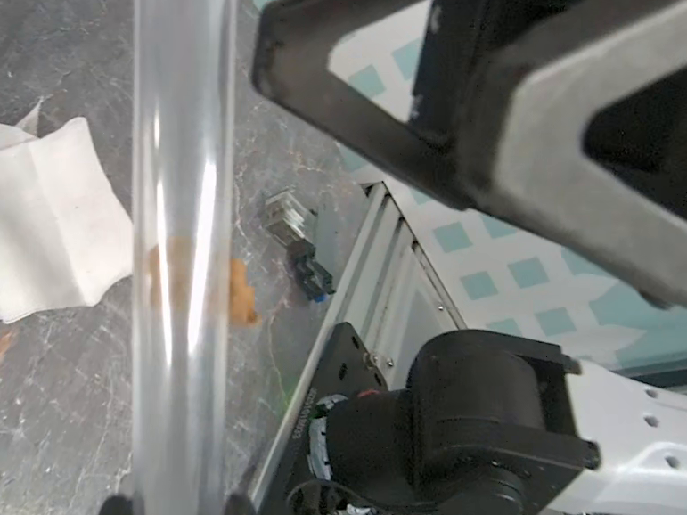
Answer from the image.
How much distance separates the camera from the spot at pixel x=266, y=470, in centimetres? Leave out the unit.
38

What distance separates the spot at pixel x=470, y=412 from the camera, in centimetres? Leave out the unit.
35

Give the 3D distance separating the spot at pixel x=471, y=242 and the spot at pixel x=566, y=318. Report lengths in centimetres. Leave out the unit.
12

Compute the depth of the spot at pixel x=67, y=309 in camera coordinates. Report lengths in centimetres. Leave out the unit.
27

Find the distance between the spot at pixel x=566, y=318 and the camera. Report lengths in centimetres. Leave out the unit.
71

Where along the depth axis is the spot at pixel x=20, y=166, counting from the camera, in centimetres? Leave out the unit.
22

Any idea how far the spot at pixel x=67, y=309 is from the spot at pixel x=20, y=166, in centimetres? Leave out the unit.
8

